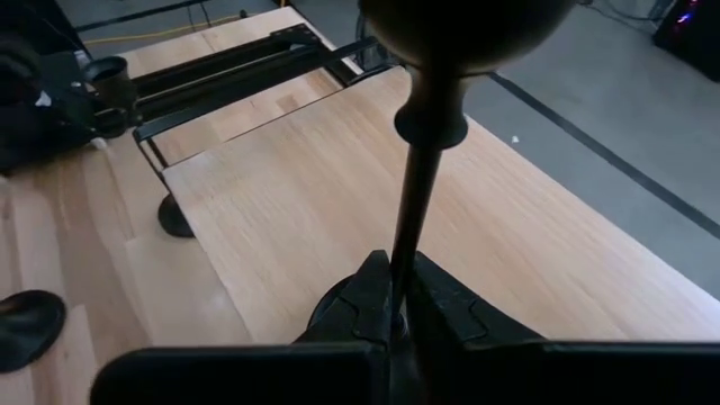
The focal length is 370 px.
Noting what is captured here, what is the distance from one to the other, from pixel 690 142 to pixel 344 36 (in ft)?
5.918

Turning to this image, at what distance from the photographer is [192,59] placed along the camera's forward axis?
1.821 feet

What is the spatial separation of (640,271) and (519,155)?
9.2 cm

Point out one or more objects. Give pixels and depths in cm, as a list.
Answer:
- candlestick holder (419, 214): 8.0 cm

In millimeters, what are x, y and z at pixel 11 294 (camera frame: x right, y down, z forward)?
(-326, 83, 332)

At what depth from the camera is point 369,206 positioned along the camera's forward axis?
0.213 metres

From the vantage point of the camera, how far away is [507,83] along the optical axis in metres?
1.908

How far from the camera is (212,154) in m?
0.237

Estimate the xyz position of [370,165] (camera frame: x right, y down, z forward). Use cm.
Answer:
(0.3, -2.4, 23.1)

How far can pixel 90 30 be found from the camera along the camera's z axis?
2.110 meters

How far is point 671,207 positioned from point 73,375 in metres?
1.840

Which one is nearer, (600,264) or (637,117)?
(600,264)

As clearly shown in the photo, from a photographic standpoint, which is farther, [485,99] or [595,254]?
[485,99]

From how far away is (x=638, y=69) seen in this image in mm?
1981

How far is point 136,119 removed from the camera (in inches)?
11.39

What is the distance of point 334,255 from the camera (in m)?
0.194

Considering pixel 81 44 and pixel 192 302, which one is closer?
pixel 192 302

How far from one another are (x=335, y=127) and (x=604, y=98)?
6.756 ft
